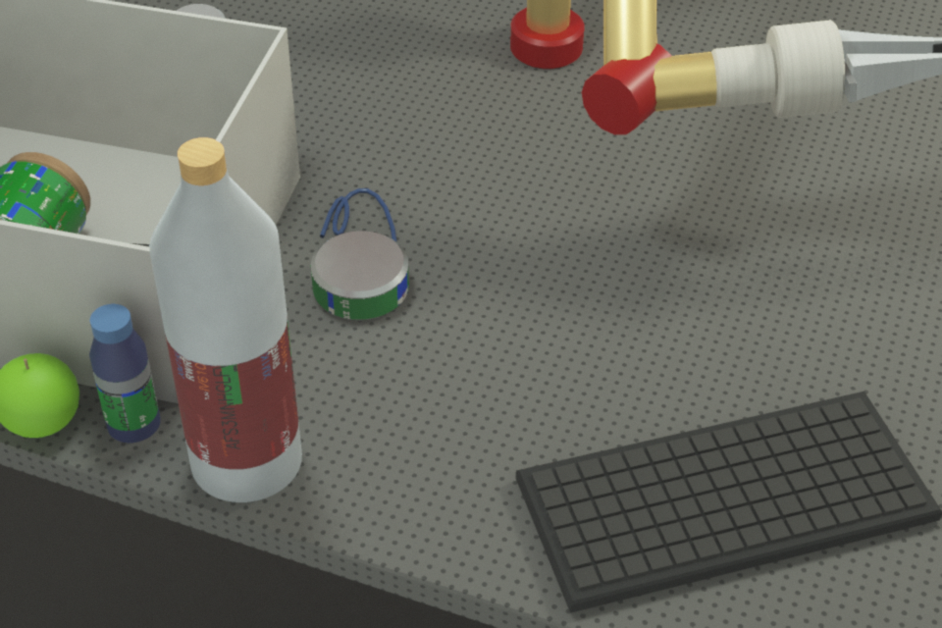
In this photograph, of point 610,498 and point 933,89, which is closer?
point 610,498

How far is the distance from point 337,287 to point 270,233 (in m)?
0.262

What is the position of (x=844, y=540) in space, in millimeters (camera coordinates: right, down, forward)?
(282, 171, 1138)

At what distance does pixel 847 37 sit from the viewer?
1.287 metres

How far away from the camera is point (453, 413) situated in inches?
48.59

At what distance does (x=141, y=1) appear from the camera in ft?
5.425

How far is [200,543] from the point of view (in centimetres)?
228.5

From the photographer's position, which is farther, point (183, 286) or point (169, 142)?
point (169, 142)

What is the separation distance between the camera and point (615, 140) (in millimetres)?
1489

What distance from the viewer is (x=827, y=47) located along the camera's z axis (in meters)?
1.244

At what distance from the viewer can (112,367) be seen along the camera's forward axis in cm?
114.8

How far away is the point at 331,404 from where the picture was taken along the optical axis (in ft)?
4.067

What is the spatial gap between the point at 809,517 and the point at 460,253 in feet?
1.335

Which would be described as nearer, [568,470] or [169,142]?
[568,470]

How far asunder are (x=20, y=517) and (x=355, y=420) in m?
1.262

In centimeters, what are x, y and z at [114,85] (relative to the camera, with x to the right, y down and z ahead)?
(-33.5, -21.4, 141.5)

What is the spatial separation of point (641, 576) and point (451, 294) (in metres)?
0.340

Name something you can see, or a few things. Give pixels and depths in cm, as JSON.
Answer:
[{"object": "bottle", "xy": [123, 376], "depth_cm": 115.4}]
